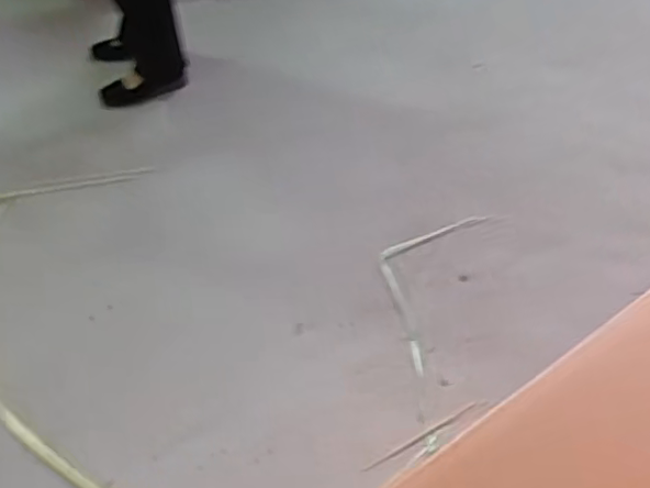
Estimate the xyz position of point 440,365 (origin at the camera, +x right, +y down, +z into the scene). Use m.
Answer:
(0.186, 0.194, 1.107)

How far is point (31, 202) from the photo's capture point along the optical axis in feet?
4.25

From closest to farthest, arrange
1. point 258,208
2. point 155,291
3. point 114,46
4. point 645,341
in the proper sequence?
point 645,341
point 155,291
point 258,208
point 114,46

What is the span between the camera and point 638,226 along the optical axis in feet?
4.59

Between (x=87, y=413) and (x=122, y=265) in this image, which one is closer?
(x=87, y=413)

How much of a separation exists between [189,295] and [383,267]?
0.35 meters

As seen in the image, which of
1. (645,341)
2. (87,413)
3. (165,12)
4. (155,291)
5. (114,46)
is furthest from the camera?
(114,46)

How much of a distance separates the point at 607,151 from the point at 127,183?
118.9cm

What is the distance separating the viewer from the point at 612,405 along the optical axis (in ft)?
1.58

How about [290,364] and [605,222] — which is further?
[605,222]

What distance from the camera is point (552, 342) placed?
1135 millimetres

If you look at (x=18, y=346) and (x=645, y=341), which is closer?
(x=645, y=341)

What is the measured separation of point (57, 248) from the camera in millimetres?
1234

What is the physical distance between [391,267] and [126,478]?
1.861 feet

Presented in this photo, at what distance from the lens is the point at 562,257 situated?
4.230 feet

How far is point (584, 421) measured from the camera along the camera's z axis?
1.555 ft

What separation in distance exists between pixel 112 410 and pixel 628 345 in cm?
79.5

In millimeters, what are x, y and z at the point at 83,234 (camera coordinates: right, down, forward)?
(-452, -18, 1296)

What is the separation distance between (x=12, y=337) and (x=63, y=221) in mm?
277

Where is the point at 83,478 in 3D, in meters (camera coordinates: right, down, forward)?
(-0.334, 0.325, 0.957)

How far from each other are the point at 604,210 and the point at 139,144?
1.07m

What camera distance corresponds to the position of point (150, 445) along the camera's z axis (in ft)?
3.38

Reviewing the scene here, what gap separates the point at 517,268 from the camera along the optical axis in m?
1.27
